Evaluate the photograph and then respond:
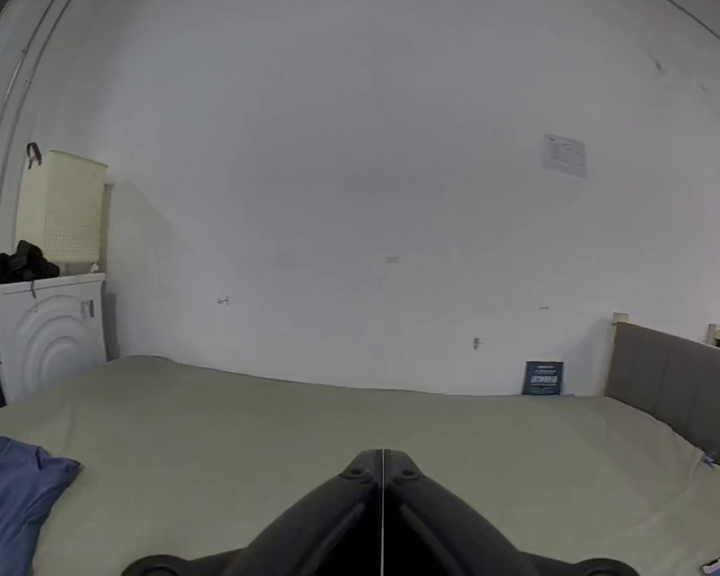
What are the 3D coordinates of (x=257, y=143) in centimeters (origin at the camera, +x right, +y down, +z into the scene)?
(-40.8, -57.2, 115.6)

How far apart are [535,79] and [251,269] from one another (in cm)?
140.3

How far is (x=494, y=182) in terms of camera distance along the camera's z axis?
1.09 metres

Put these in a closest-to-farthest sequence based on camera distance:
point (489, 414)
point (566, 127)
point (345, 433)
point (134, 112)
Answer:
point (345, 433), point (489, 414), point (566, 127), point (134, 112)

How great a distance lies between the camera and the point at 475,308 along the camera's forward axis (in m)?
1.11

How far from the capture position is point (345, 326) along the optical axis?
115.8 cm

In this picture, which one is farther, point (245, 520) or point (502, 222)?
point (502, 222)

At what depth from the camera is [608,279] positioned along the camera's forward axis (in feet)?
3.45

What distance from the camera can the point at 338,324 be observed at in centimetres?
116.0

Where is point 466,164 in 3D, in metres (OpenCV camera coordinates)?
(0.386, -0.466, 1.093)

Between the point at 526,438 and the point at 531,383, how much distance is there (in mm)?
457

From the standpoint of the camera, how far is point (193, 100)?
3.838ft

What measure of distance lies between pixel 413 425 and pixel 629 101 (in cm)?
171.6

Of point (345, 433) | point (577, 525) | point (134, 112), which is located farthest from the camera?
point (134, 112)

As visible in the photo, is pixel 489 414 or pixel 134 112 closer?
pixel 489 414

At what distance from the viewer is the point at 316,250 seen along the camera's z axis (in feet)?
3.79

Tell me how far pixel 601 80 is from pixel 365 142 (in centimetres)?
116.4

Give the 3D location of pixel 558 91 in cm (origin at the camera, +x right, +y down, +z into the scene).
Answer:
(82.0, -86.6, 103.2)

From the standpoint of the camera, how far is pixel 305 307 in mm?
1168

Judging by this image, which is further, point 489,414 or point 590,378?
point 590,378

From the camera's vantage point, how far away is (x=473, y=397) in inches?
41.21

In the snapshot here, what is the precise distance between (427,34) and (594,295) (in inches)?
50.90

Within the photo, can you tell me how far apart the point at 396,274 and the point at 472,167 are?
494 millimetres
